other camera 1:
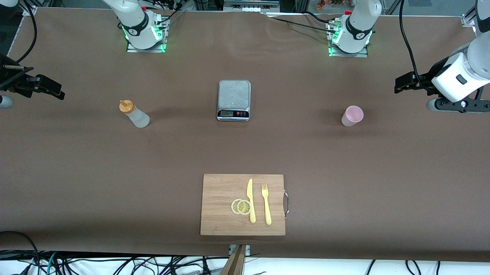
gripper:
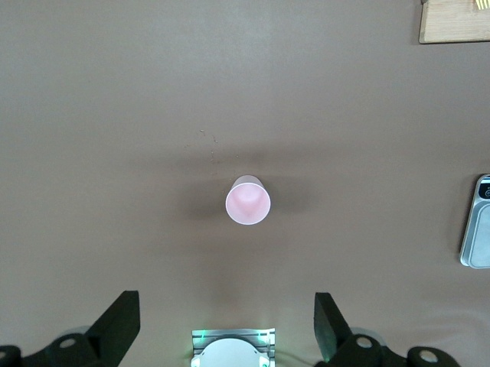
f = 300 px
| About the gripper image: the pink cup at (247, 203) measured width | 78 mm |
